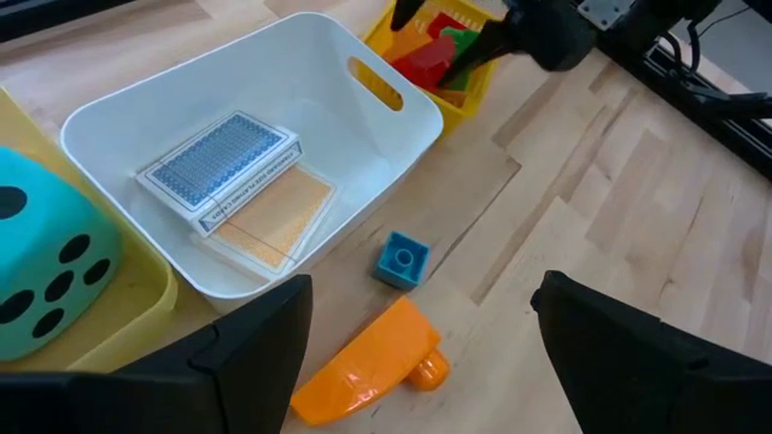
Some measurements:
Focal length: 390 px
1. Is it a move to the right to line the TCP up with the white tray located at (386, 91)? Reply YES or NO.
NO.
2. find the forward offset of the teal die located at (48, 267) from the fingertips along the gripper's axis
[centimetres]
6.5 cm.
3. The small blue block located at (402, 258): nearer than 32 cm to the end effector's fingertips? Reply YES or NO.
YES.
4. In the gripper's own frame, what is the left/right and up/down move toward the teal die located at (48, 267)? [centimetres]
Left: 17.0 cm; down: 2.7 cm.
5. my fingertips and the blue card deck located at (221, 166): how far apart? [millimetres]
196 mm.
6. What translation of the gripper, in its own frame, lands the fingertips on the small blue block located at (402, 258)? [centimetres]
Left: 0.1 cm; down: 6.9 cm; forward: 16.4 cm.
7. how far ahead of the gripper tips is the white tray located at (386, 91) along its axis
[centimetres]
23.4 cm.
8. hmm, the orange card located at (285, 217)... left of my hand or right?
Left.
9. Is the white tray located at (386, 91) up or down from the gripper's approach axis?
Up.
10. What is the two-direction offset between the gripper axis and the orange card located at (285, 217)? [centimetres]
Left: 8.3 cm; down: 3.5 cm.
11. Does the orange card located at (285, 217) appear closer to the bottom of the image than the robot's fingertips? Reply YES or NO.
NO.
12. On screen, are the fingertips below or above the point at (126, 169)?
Below.
